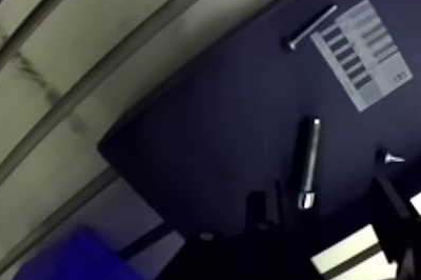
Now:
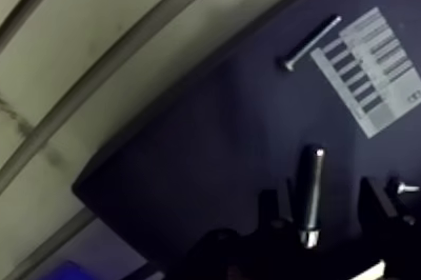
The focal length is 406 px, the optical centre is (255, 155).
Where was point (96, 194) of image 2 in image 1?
[119, 153]
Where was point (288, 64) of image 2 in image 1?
[292, 44]
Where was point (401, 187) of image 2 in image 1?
[388, 158]
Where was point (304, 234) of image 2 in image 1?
[301, 196]
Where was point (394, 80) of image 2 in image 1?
[381, 62]
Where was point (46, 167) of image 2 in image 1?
[70, 134]
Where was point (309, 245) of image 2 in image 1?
[306, 207]
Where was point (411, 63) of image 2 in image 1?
[396, 48]
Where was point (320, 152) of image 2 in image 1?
[317, 121]
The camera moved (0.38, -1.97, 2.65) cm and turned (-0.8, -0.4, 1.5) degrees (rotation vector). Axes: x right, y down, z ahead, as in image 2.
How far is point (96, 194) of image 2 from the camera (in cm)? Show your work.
Same point in image 1: (119, 153)
Lens distortion: too large to triangulate
Depth by eye ≈ 17.4 cm
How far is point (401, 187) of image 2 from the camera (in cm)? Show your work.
Same point in image 1: (388, 158)
Lens distortion: too large to triangulate
Depth by eye ≈ 19.3 cm
